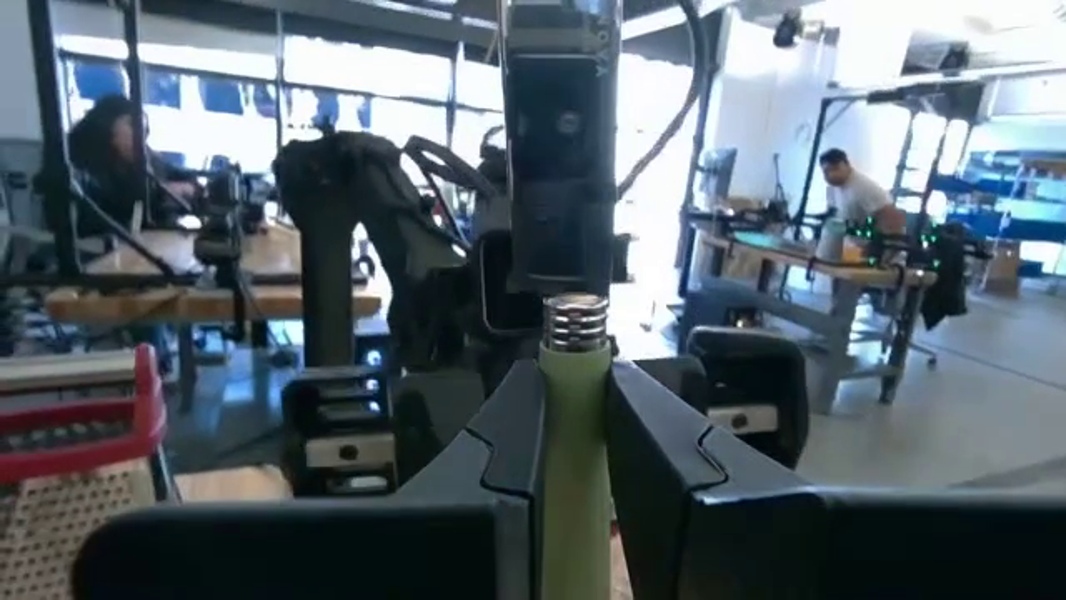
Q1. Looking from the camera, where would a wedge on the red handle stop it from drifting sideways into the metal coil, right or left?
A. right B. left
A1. A

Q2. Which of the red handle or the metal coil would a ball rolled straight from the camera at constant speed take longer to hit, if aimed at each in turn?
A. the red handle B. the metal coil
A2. A

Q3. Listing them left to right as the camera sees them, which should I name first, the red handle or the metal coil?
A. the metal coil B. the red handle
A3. B

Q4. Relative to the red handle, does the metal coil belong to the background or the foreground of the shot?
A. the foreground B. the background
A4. A

